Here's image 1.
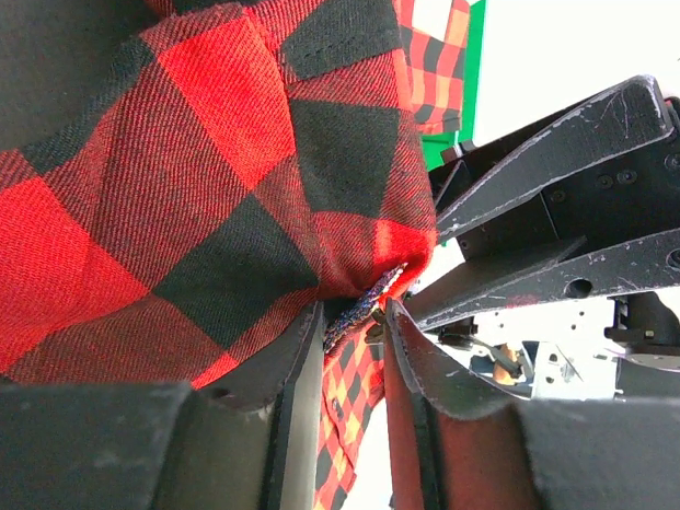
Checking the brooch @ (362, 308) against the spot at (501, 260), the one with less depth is the brooch @ (362, 308).
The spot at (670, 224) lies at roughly 14.8cm from the camera.
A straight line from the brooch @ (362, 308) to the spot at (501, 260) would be 7.2cm long.
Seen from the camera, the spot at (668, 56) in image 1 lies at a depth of 67.1cm.
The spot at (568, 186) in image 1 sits 16.8cm from the camera.
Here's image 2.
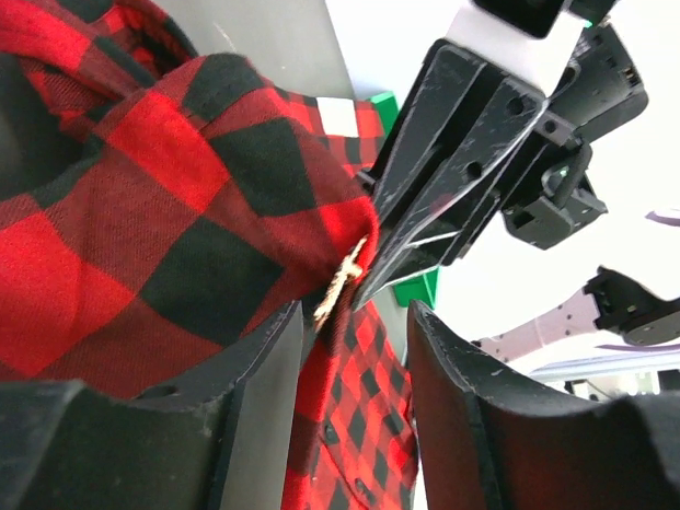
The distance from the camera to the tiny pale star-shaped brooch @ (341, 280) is 16.8cm.
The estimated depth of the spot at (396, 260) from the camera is 21.1cm.
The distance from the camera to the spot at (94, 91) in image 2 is 21.9cm.
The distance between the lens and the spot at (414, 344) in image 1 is 10.1cm.
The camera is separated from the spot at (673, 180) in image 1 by 14.3cm.
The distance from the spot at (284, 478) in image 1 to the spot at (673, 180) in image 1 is 15.7cm.
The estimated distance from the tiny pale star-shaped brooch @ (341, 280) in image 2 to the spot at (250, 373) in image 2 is 8.7cm.
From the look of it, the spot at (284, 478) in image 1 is 7.0cm from the camera.
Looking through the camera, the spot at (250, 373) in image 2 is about 8.5cm away.
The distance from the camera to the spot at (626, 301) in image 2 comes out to 45.5cm.
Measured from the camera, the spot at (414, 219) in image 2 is 18.7cm away.
